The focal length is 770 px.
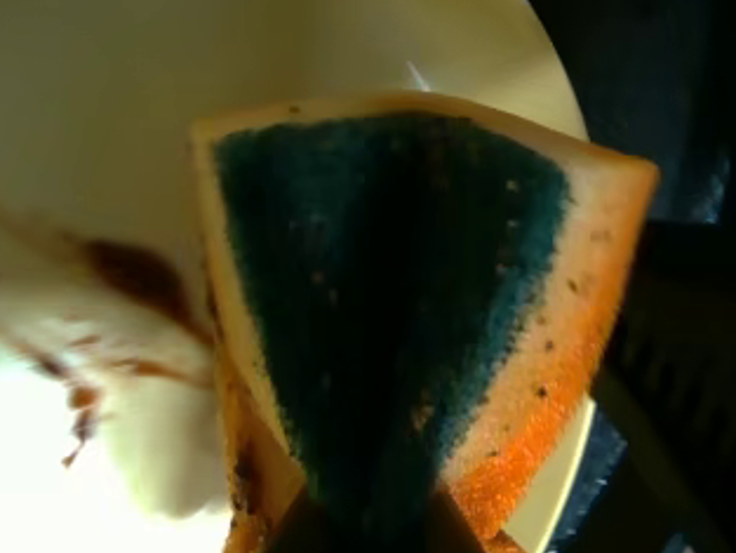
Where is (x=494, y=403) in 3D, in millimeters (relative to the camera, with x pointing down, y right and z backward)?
(13, 13, -77)

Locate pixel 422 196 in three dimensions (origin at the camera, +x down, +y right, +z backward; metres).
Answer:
(-0.008, 0.005, -0.074)

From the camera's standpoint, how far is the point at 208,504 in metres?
0.129

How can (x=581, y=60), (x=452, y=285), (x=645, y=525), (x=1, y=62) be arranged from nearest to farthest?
(x=452, y=285) < (x=1, y=62) < (x=581, y=60) < (x=645, y=525)

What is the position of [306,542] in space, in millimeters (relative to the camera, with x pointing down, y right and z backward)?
(25, -6, -73)

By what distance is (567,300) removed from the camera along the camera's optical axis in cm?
7.9

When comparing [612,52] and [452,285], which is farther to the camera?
[612,52]

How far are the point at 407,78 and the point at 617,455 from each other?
0.371ft

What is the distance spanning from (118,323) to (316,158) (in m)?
0.053

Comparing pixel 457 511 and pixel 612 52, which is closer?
pixel 457 511

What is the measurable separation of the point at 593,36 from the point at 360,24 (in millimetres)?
52

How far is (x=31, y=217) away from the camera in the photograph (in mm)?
103

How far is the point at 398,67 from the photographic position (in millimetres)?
116

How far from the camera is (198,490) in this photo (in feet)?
0.419

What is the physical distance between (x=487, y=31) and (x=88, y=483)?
9.1cm

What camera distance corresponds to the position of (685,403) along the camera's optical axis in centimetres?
12.6

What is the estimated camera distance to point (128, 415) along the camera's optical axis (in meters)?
0.118

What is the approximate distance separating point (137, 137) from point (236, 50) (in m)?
0.018

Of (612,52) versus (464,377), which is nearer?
(464,377)

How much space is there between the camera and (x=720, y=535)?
0.114 metres

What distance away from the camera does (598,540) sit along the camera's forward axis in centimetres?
18.7

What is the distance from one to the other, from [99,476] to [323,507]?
58 mm

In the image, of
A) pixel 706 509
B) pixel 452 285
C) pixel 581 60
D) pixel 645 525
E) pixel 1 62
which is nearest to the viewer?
pixel 452 285
